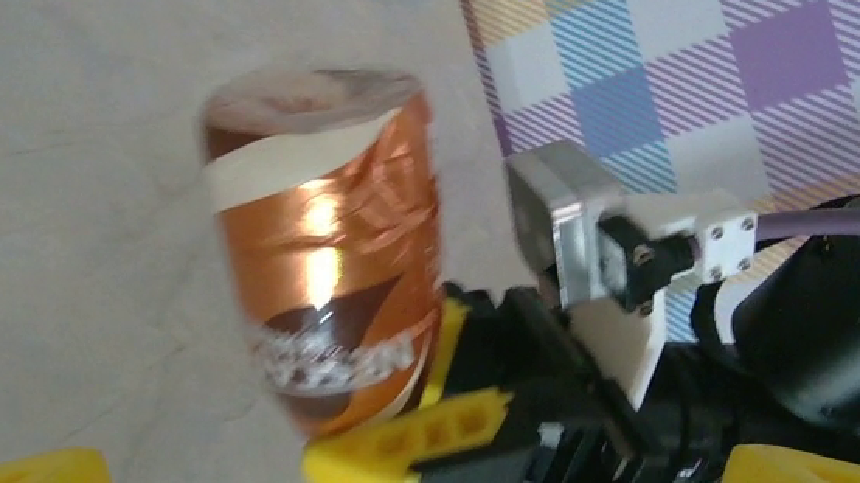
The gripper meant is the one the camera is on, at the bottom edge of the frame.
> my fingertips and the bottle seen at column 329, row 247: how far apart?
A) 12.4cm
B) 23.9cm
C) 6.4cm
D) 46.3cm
C)
